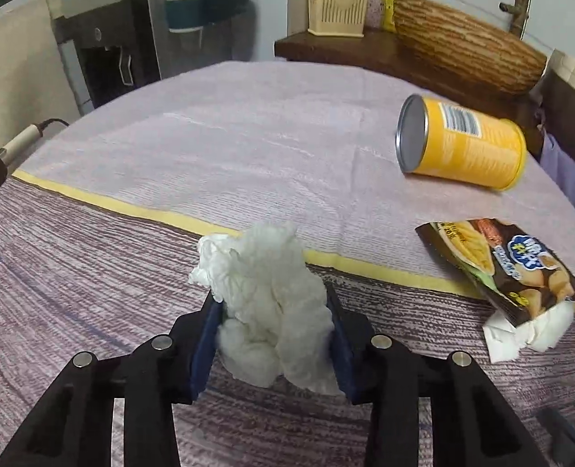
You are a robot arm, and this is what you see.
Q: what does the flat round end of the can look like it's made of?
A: Grey metal
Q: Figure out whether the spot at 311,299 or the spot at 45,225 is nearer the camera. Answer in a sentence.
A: Comparing the spot at 45,225 with the spot at 311,299, the nearer to the camera is the spot at 311,299.
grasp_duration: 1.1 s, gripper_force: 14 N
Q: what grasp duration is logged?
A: The logged grasp duration is 1.1 s.
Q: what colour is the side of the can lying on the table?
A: The side of the can is yellow-orange.
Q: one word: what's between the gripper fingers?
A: Tissue
